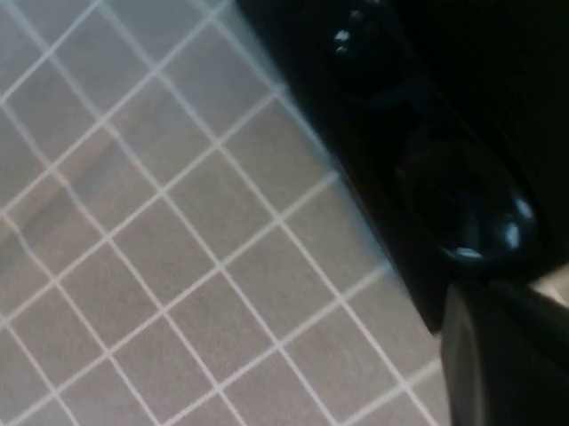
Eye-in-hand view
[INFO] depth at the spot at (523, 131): 22.0 cm
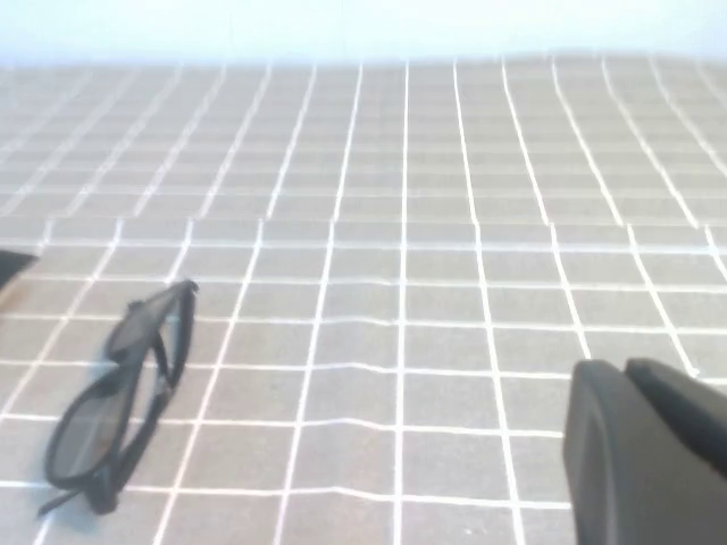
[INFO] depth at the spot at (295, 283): 43.1 cm
